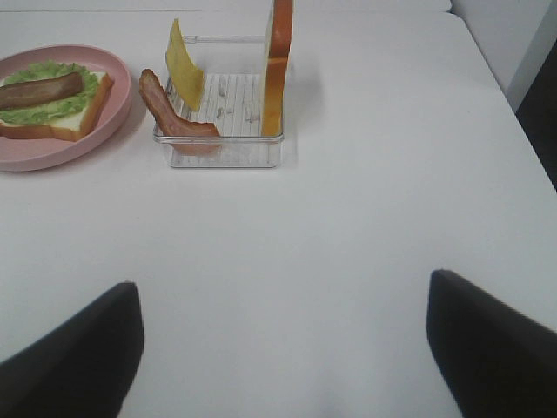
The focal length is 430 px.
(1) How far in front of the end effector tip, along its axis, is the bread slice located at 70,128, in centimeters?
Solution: 38.0 cm
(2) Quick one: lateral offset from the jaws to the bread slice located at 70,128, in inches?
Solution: left by 8.7 in
